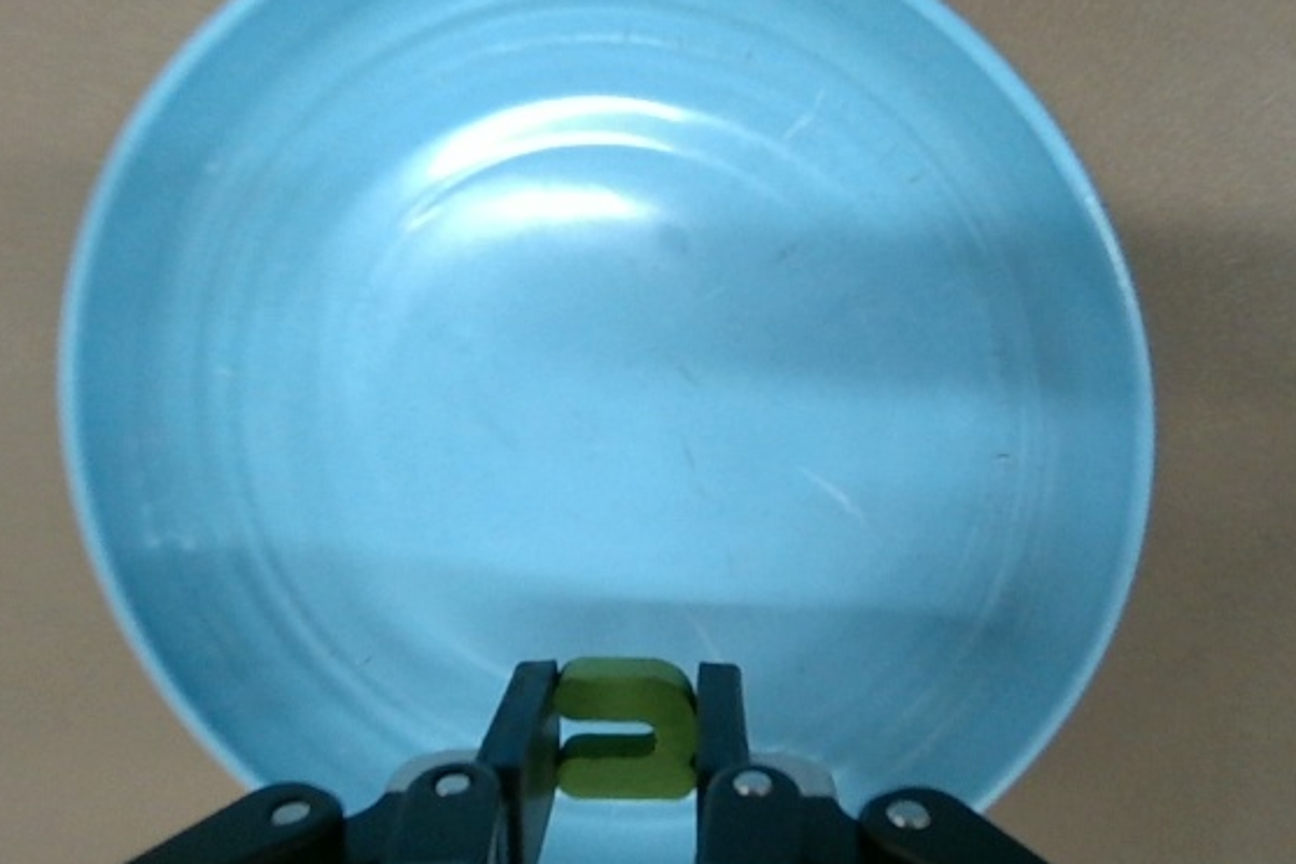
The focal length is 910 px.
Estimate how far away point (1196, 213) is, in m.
0.167
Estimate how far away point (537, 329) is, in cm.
18.0
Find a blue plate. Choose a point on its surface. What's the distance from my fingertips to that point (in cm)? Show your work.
Where the fingertips would meet: pixel (624, 749), depth ≈ 16.4 cm
Blue plate: pixel (583, 271), depth ≈ 17.6 cm
Forward = object depth − fingertip depth = 17.6 − 16.4 = 1.2 cm
Right of the fingertips ≈ -0.9 cm
Down from the fingertips ≈ -8.9 cm
Straight-line distance = √(forward² + right² + down²) = √(1.2² + (-0.9)² + (-8.9)²) = 9.0 cm
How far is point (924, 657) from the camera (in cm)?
18.4
